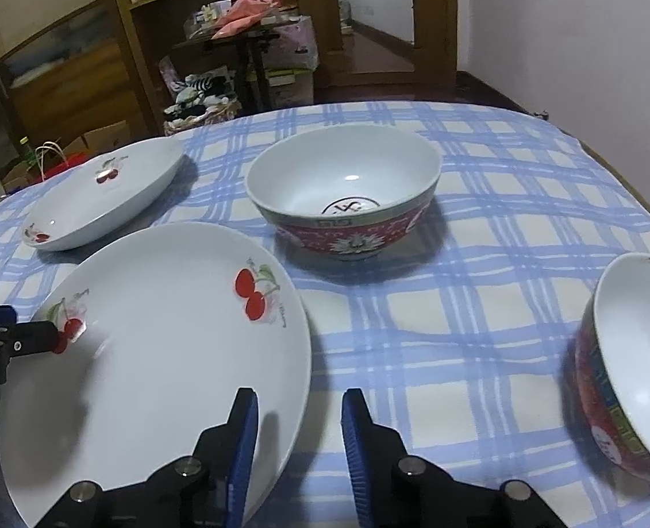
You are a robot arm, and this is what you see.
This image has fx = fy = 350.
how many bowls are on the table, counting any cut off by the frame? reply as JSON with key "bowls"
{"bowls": 2}
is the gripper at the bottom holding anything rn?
No, its jaws are open with nothing between them.
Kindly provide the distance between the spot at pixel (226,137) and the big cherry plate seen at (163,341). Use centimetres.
25.8 centimeters or so.
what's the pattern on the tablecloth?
It has a blue and white checked plaid pattern.
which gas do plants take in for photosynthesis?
Carbon dioxide
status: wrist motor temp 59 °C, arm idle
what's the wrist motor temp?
59 °C
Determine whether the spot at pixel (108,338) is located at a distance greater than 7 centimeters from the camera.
Yes
